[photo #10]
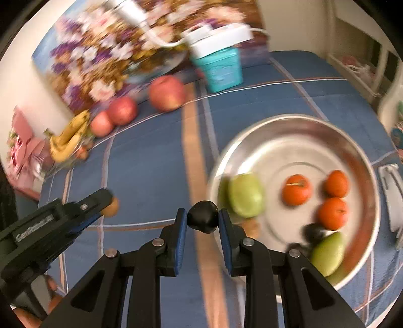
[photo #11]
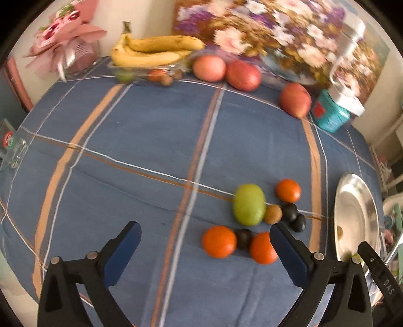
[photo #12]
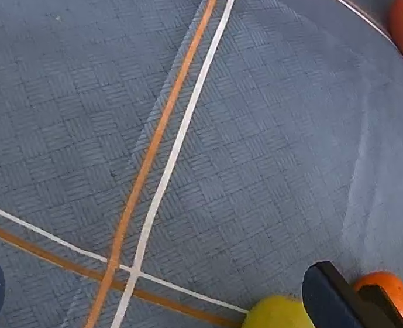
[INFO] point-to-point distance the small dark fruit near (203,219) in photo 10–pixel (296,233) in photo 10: 0.123 m
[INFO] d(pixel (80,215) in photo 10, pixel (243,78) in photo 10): 0.363 m
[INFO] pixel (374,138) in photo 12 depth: 0.208 m
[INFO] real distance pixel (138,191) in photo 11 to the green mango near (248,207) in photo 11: 0.137 m
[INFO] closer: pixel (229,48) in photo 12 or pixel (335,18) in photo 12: pixel (229,48) in photo 12
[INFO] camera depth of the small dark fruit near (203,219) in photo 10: 0.116 m
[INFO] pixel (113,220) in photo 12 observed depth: 0.140 m
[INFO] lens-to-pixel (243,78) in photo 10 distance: 0.284 m
